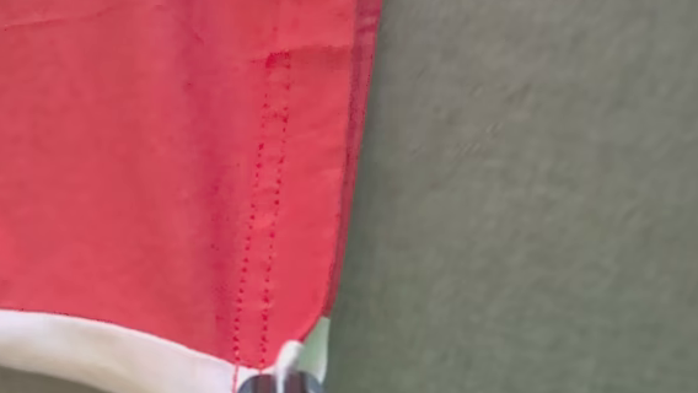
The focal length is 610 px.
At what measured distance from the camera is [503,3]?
145 millimetres

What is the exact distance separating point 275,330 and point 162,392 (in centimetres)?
3.1

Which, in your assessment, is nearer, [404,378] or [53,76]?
[404,378]

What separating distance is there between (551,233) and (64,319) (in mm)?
117

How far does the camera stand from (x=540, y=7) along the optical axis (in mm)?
143

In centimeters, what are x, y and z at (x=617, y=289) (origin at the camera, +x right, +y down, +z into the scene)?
(5.5, 2.0, 13.2)

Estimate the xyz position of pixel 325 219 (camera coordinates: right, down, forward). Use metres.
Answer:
(-0.005, 0.005, 0.137)

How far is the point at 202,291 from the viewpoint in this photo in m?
0.140

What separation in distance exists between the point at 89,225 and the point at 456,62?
0.327 ft

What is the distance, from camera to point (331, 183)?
0.139 meters

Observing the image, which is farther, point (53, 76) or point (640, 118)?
point (53, 76)

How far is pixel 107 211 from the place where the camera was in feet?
0.506

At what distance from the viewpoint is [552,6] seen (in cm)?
14.2

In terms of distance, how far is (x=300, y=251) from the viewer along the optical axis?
0.449 feet

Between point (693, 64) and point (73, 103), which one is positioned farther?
point (73, 103)

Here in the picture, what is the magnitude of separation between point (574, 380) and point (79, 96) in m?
0.142

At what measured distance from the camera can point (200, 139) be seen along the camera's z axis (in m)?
0.150

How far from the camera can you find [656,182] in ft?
0.438

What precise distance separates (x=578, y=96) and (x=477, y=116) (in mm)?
20

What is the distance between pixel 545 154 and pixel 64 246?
0.121 m

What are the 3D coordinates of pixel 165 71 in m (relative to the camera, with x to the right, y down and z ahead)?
(-0.046, -0.031, 0.154)
